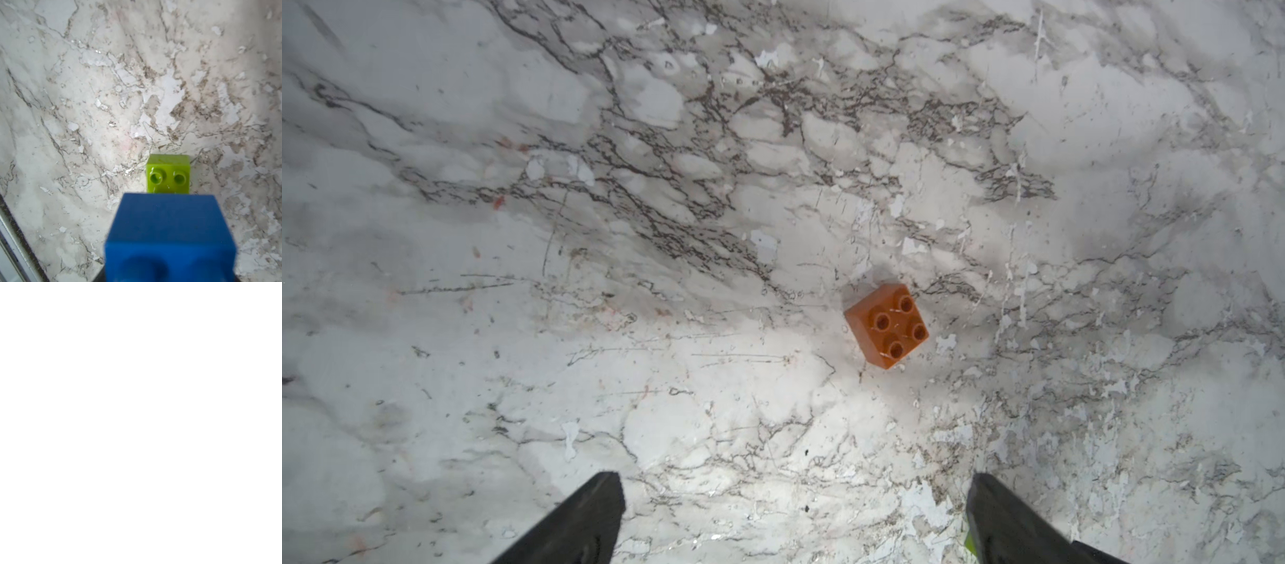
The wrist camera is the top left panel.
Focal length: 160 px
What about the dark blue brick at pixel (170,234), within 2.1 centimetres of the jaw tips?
no
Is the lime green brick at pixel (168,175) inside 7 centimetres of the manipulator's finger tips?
yes
